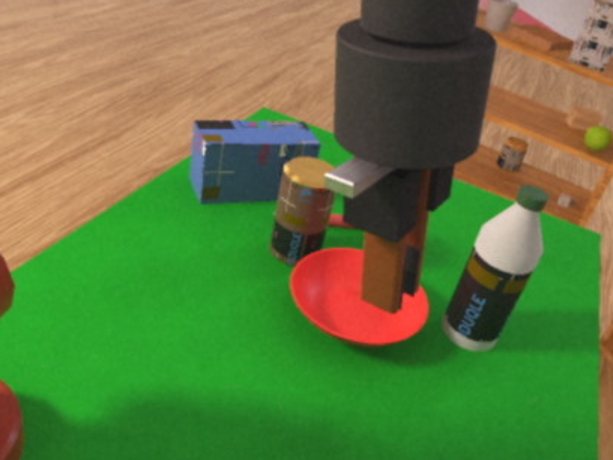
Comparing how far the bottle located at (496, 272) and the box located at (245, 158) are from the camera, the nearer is the bottle.
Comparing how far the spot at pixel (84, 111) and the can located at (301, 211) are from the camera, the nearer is the can located at (301, 211).
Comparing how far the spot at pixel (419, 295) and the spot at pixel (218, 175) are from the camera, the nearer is the spot at pixel (419, 295).
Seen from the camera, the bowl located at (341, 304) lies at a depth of 27.2 inches.
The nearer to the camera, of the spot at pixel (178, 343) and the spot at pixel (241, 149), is the spot at pixel (178, 343).
